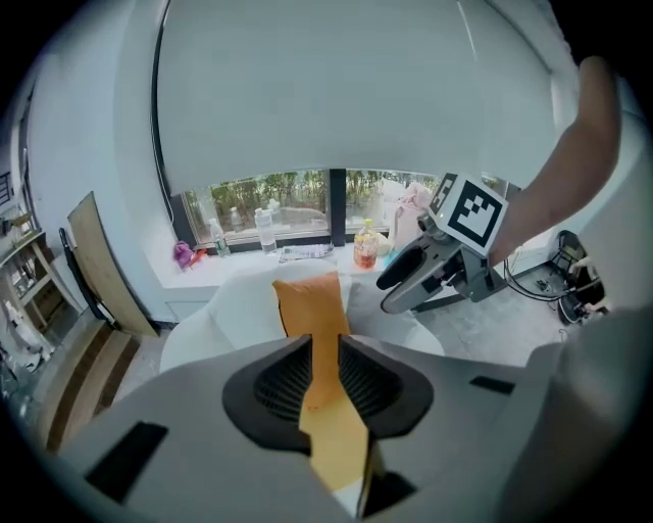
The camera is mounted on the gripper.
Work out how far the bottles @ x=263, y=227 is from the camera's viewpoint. The estimated depth of the bottles @ x=263, y=227 from the camera is 28in.
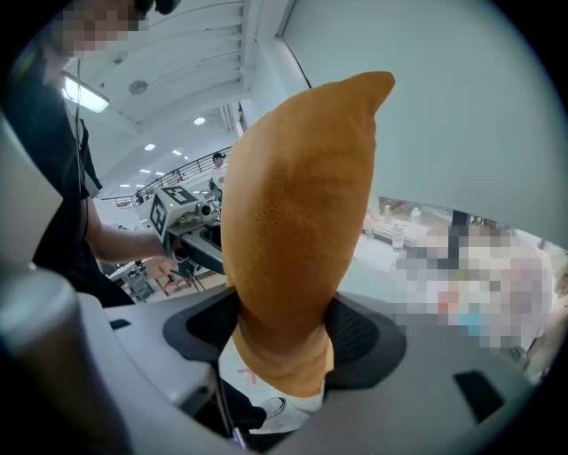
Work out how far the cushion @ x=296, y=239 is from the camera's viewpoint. The estimated depth of the cushion @ x=296, y=239 from the camera is 2in.
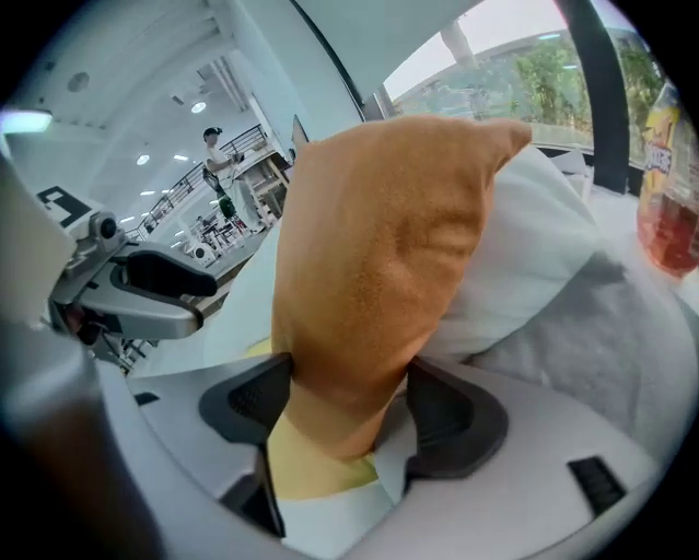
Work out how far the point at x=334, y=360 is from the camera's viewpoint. The estimated depth of the point at x=334, y=360 from the camera is 3in.
